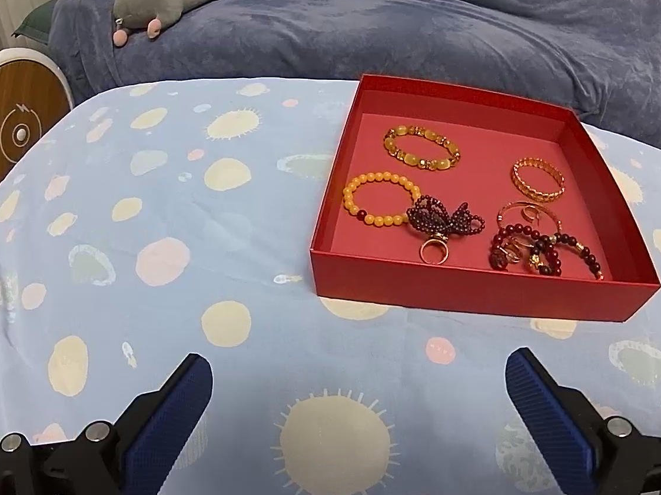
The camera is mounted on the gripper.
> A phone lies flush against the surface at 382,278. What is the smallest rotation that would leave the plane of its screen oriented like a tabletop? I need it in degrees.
90°
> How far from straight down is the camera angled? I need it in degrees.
39°
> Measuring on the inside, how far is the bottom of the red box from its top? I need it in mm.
47 mm
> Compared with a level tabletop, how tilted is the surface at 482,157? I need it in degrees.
1°
